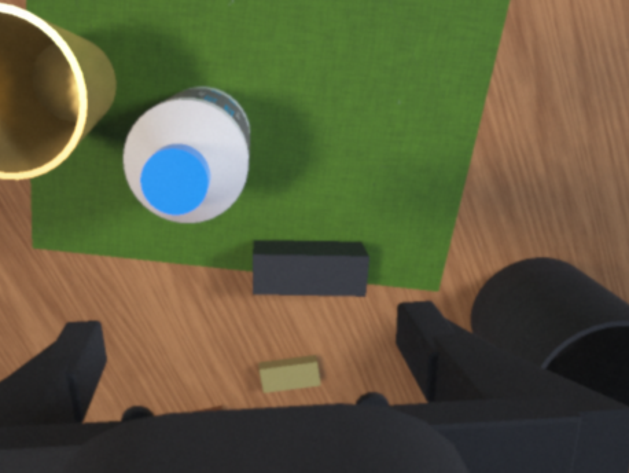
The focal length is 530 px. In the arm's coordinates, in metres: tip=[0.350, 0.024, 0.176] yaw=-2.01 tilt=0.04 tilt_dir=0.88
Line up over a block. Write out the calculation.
Block: at (309, 268)
Going straight down, the gripper lands at: (254, 148)
Error right in the image ≈ 0.033 m
Error up in the image ≈ -0.077 m
Image right, in the arm's axes = (cos(yaw), sin(yaw)) = (cos(-2.01), sin(-2.01)) = (-0.425, -0.905)
Image up, in the arm's axes = (-sin(yaw), cos(yaw)) = (0.905, -0.425)
Move = error right × image right + error up × image up = 0.033 × (-0.425, -0.905) + (-0.077) × (0.905, -0.425) = (-0.084, 0.003) m
New position = tip + move = (0.350, 0.024) + (-0.084, 0.003) = (0.266, 0.027) m
Distance to move = √((-0.084)² + 0.003²) = 0.084 m
Lined up to begin with (within 0.02 m)? 0.084 ≥ 0.02, so no
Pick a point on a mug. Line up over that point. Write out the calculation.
Mug: at (570, 308)
Going straight down, the gripper lands at: (254, 148)
Error right in the image ≈ 0.182 m
Error up in the image ≈ -0.091 m
Image right, in the arm's axes = (cos(yaw), sin(yaw)) = (cos(-2.01), sin(-2.01)) = (-0.425, -0.905)
Image up, in the arm's axes = (-sin(yaw), cos(yaw)) = (0.905, -0.425)
Move = error right × image right + error up × image up = 0.182 × (-0.425, -0.905) + (-0.091) × (0.905, -0.425) = (-0.160, -0.126) m
New position = tip + move = (0.350, 0.024) + (-0.160, -0.126) = (0.190, -0.102) m
Distance to move = √((-0.160)² + (-0.126)²) = 0.204 m
Lined up to begin with (within 0.02 m)? 0.204 ≥ 0.02, so no
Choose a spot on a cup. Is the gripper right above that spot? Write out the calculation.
Cup: at (10, 90)
Going straight down, the gripper lands at: (254, 148)
Error right in the image ≈ -0.145 m
Error up in the image ≈ 0.048 m
Image right, in the arm's axes = (cos(yaw), sin(yaw)) = (cos(-2.01), sin(-2.01)) = (-0.425, -0.905)
Image up, in the arm's axes = (-sin(yaw), cos(yaw)) = (0.905, -0.425)
Move = error right × image right + error up × image up = -0.145 × (-0.425, -0.905) + 0.048 × (0.905, -0.425) = (0.105, 0.111) m
New position = tip + move = (0.350, 0.024) + (0.105, 0.111) = (0.455, 0.135) m
Distance to move = √(0.105² + 0.111²) = 0.153 m
Lined up (within 0.02 m)? 0.153 ≥ 0.02, so no
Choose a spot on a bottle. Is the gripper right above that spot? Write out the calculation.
Bottle: at (188, 156)
Going straight down, the gripper lands at: (254, 148)
Error right in the image ≈ -0.027 m
Error up in the image ≈ 0.022 m
Image right, in the arm's axes = (cos(yaw), sin(yaw)) = (cos(-2.01), sin(-2.01)) = (-0.425, -0.905)
Image up, in the arm's axes = (-sin(yaw), cos(yaw)) = (0.905, -0.425)
Move = error right × image right + error up × image up = -0.027 × (-0.425, -0.905) + 0.022 × (0.905, -0.425) = (0.031, 0.015) m
New position = tip + move = (0.350, 0.024) + (0.031, 0.015) = (0.381, 0.039) m
Distance to move = √(0.031² + 0.015²) = 0.034 m
Lined up (within 0.02 m)? 0.034 ≥ 0.02, so no
